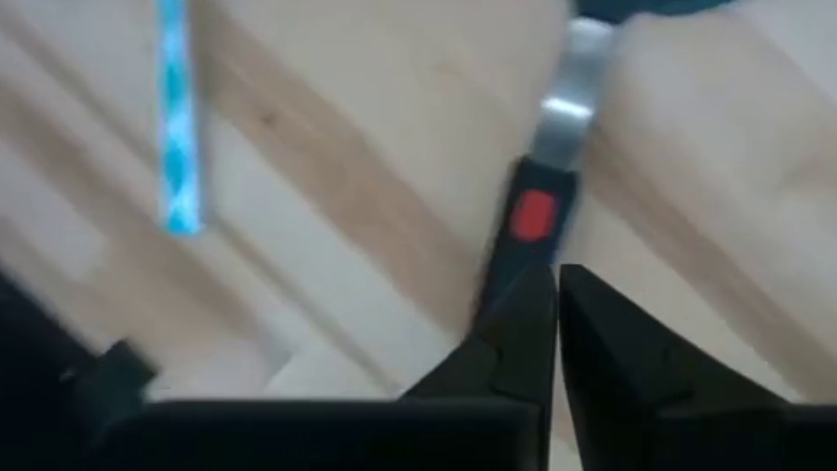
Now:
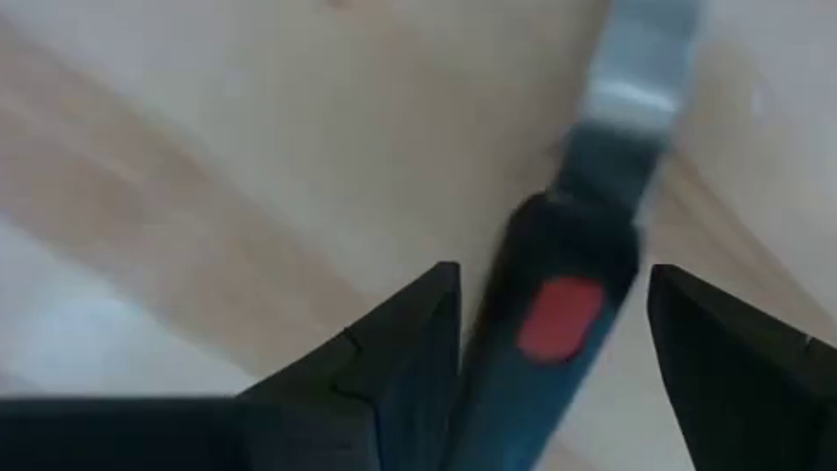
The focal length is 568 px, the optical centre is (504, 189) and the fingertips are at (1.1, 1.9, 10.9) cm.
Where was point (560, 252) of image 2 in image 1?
[534, 179]
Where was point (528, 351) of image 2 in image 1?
[519, 237]
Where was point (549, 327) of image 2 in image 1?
[529, 222]
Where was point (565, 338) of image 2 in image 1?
[537, 224]
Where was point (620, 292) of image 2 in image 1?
[567, 203]
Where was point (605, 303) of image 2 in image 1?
[556, 208]
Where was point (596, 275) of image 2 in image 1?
[550, 192]
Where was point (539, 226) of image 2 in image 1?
[523, 168]
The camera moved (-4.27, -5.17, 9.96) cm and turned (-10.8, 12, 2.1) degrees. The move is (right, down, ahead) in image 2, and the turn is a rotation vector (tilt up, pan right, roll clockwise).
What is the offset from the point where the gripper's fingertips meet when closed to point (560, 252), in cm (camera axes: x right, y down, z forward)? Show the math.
Match in image 1: (534, 179)
Lens distortion: small
Without the rotation = (534, 179) rotated by (10.8, -12, -2.1) degrees = (411, 70)
Disparity in y = 70 - 252 = -182 px
Pixels from centre = 70 - 189 = -119 px
Depth = (focal length * move down - pixels from centre * move ahead) / disparity = (568 * (-5.17) - (-119) * 9.96) / (-182) = (-2936.56 - (-1185.24)) / (-182) = -1751.32 / (-182) = 9.6 cm
Right of the camera = (x - centre x) * depth / focal length = (560 - 504) * 9.6 / 568 = 0.9 cm
Down from the camera = (y - centre y) * depth / focal length = (252 - 189) * 9.6 / 568 = 1.1 cm
Offset = (right, down, depth) - fingertips = (0.9, 1.1, 9.6) - (1.1, 1.9, 10.9) = (-0.2, -0.8, -1.3) cm
Between the fingers? maybe
